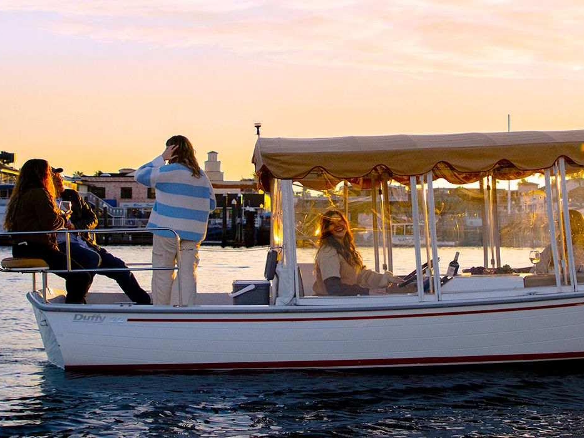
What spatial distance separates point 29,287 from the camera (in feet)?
73.8

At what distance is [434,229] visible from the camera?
26.7ft

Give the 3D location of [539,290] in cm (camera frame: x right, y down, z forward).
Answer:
(225, 65, 800)

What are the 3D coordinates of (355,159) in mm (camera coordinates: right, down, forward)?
(567, -529, 7853)

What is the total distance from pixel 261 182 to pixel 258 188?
10.9 inches

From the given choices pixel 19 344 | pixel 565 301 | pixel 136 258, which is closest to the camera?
pixel 565 301

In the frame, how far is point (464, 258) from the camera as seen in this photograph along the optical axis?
859 cm

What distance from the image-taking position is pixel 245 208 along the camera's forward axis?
235 ft

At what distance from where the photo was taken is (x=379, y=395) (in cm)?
788

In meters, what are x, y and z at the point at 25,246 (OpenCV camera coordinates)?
(-2.48, 0.25, 8.44)

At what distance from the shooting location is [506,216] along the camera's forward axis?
872cm

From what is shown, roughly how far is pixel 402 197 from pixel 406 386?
5.78 ft

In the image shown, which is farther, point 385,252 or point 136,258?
point 136,258

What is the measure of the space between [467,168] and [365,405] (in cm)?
226

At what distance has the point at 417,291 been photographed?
8228mm

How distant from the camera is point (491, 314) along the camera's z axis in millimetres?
7933

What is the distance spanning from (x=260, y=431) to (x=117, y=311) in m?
1.98

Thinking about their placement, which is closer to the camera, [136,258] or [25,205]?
[25,205]

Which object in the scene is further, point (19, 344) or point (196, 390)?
point (19, 344)

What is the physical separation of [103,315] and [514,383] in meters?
3.85

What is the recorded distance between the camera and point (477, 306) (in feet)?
25.9

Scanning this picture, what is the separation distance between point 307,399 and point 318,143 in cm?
230

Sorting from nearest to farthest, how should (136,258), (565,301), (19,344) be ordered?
(565,301) < (19,344) < (136,258)
